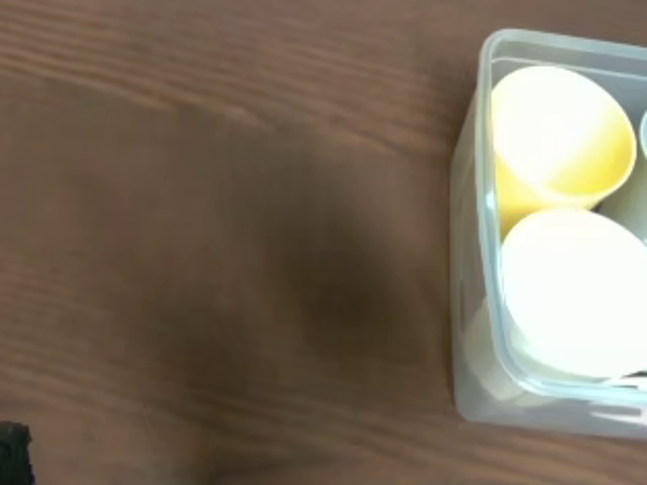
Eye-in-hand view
(1) Ranking the spot at pixel (490, 471) and the spot at pixel (552, 398) by distance from the camera, which comes out farther?
Solution: spot at pixel (490, 471)
(2) Any idea how far the spot at pixel (490, 471) is from the spot at pixel (643, 403) in centimeters?
Solution: 10.0
(3) Determine whether the spot at pixel (525, 239) is positioned at a distance of less than 70 cm from the camera. Yes or no?
Solution: Yes
(4) the spot at pixel (643, 403) further than 60 cm from cam
Yes or no?
Solution: No
(5) What's the camera depth reading for the spot at pixel (123, 349) in centimeters?
Solution: 33.5
(6) What's the distance from my viewpoint to the spot at pixel (133, 52) in centimeters?
Solution: 42.0
(7) What's the depth of the spot at pixel (142, 255) in this frame in centimeters?
Solution: 35.9
(8) What's the length of the vector from the spot at pixel (552, 398) to the spot at pixel (525, 239) in centimeters?
Solution: 7.1
